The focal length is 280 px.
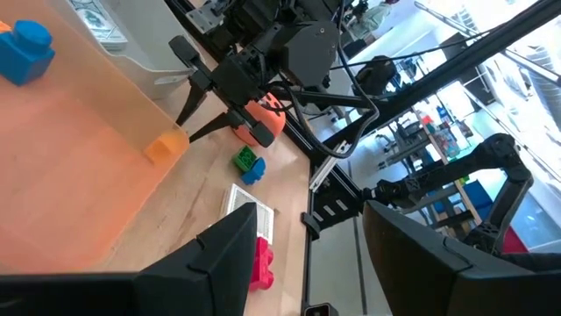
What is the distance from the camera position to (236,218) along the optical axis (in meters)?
0.090

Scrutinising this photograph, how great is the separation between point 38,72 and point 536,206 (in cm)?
532.0

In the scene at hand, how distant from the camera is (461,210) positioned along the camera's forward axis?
371.8 cm

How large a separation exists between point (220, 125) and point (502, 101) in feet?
16.640

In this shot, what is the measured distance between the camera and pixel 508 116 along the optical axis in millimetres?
4097

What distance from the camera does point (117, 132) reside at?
0.338 metres

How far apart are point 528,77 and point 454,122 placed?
41.34 inches

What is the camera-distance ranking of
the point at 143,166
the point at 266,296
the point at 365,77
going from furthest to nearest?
1. the point at 365,77
2. the point at 266,296
3. the point at 143,166

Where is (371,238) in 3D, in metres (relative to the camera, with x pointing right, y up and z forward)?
(0.030, -0.026, 0.097)

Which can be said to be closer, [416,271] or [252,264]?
[416,271]

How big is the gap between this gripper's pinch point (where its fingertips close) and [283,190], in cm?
46.0

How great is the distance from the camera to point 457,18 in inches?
166.81

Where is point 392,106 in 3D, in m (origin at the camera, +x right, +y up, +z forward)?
(0.247, 0.122, 0.638)

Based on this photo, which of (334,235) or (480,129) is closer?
(334,235)

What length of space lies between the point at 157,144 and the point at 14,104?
0.430ft

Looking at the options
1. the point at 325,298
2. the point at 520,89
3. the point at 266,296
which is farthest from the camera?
the point at 520,89

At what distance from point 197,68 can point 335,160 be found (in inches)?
16.74

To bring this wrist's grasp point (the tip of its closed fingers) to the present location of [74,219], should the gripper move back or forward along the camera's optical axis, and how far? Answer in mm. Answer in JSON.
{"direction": "forward", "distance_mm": 148}

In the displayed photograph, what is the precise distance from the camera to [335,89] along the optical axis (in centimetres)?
104.2

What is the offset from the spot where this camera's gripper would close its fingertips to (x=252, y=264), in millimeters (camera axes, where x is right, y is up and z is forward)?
(-20, -16, -14)

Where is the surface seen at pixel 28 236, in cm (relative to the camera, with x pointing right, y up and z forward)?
(-20.5, -6.1, 22.6)

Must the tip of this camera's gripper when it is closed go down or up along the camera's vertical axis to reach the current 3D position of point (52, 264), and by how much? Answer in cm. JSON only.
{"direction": "down", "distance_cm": 6.5}

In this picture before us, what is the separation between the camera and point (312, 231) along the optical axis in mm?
571

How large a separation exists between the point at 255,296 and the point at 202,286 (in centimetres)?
35.8

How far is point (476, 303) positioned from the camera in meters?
0.051

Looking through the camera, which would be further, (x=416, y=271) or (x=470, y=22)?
(x=470, y=22)

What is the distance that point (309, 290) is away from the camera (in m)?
0.472
